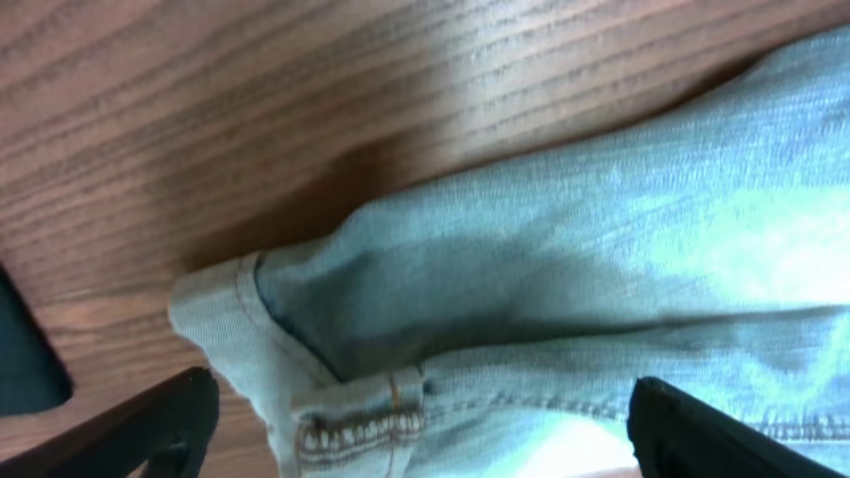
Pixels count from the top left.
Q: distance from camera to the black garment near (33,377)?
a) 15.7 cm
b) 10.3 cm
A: a)
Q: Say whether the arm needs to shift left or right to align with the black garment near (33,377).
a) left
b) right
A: a)
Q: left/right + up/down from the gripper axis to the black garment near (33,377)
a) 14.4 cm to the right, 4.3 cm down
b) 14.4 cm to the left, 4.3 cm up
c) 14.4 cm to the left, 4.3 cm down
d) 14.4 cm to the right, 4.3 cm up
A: c)
